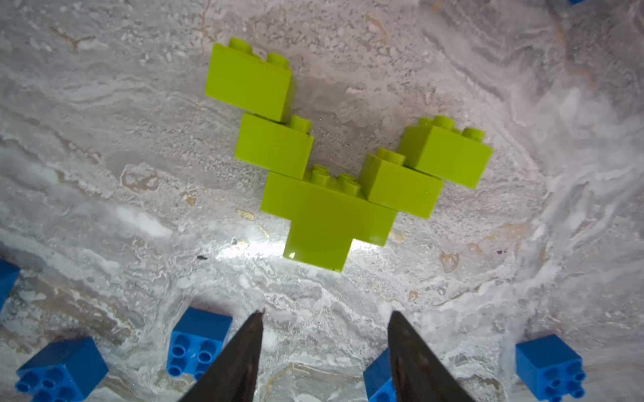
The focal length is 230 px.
Depth relative to the camera, the lime-green lego at (249, 82) vs the smaller blue brick at (379, 383): closer or farther? closer
are your jaws left of the lime-green lego at (249, 82)? True or false? false
robot gripper, avoid the smaller blue brick at (379, 383): which vertical image direction? up
If the gripper were moved to the right, would it end up farther from the smaller blue brick at (379, 383)? True or false? false
To reach the lime-green lego at (249, 82), which vertical direction in the picture must the smaller blue brick at (379, 383) travel? up
